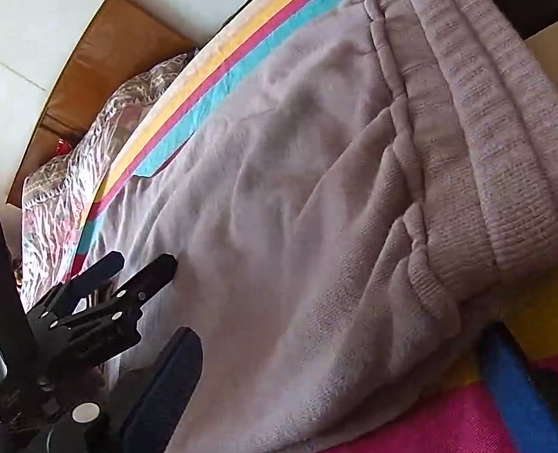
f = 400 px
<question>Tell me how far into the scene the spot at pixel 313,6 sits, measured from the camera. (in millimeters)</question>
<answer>322 mm</answer>
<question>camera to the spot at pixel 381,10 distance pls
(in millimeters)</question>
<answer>171 mm</answer>
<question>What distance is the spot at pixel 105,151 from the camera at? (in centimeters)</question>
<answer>145.0 cm</answer>
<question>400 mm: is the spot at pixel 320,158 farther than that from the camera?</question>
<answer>No</answer>
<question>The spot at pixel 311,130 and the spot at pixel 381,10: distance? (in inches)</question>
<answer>2.9 in</answer>
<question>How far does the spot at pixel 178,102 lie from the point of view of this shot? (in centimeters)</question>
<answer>50.4 cm</answer>
